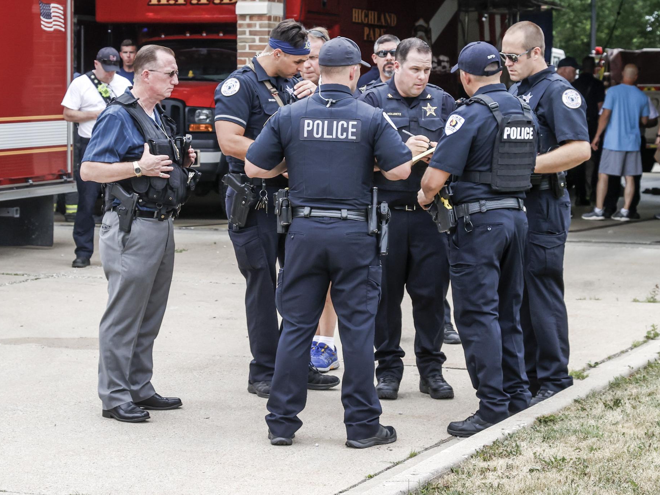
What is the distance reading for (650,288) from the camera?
17.4 metres

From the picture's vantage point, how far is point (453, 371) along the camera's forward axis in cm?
1236

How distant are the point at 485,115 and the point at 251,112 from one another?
198 centimetres

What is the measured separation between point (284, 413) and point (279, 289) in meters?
0.60

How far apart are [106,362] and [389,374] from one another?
73.5 inches

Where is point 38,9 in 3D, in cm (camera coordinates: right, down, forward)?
(-288, -236, 2009)

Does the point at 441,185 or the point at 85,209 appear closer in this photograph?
the point at 441,185

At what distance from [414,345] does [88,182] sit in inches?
325

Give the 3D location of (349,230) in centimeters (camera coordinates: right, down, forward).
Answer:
(9, -8, 922)

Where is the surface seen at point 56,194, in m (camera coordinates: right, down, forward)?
(-2.80, -0.55, 20.81)

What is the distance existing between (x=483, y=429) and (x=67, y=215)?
1625 centimetres

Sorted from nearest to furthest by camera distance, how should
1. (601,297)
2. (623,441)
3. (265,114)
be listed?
(623,441) < (265,114) < (601,297)

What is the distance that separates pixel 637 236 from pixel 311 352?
12080 mm

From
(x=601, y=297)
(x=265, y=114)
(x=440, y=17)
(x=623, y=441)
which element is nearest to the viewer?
(x=623, y=441)

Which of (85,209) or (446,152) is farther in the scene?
(85,209)

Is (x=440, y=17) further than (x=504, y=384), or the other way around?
(x=440, y=17)

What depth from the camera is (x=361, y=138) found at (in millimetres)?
9179

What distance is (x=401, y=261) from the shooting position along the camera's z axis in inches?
435

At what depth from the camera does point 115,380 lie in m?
10.2

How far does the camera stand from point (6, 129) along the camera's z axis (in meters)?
19.4

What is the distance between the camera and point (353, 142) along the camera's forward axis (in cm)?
916

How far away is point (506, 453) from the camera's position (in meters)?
8.85

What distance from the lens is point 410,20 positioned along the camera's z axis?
2984 centimetres
